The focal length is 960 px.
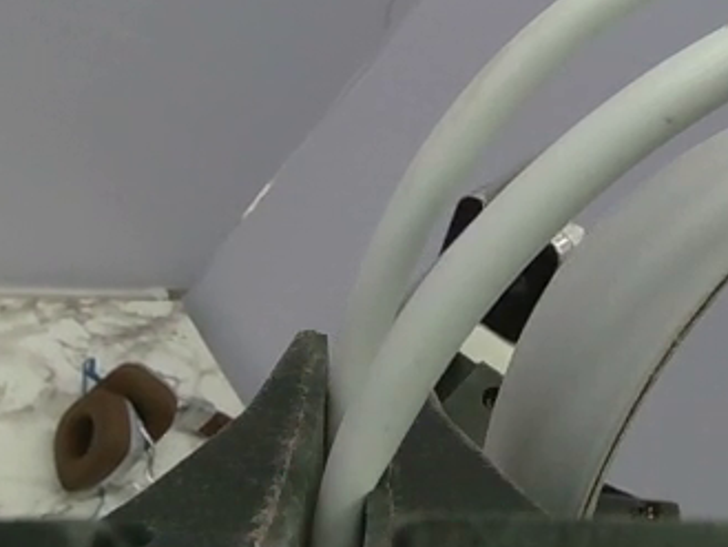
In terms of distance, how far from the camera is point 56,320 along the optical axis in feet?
3.10

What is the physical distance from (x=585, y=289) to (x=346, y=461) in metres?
0.05

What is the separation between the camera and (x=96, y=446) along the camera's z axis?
787 mm

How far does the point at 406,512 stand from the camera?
3.17 inches

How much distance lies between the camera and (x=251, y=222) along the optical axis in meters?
1.08

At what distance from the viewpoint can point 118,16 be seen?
75.5 cm

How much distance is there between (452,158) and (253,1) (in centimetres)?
74.5

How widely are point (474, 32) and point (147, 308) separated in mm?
457

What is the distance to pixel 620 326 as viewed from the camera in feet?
0.39

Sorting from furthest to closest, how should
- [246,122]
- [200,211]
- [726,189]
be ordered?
[200,211]
[246,122]
[726,189]

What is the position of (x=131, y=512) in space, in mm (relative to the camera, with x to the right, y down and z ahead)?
(-19, 20, 81)

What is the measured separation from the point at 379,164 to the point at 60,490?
42.8cm

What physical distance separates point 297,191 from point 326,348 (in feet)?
3.00

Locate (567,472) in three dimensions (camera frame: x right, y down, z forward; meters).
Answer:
(0.025, 0.024, 0.116)

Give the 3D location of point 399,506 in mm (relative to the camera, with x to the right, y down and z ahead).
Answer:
(3, 20, 82)

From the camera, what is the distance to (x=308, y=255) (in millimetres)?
1030

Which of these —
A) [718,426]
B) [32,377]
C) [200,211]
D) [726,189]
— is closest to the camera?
[726,189]

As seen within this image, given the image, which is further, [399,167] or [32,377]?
[399,167]

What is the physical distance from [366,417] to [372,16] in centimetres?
87.3

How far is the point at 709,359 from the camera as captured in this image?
2.556ft

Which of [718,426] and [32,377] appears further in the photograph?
[32,377]

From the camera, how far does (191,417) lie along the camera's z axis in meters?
0.95

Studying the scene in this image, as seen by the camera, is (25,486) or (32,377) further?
(32,377)
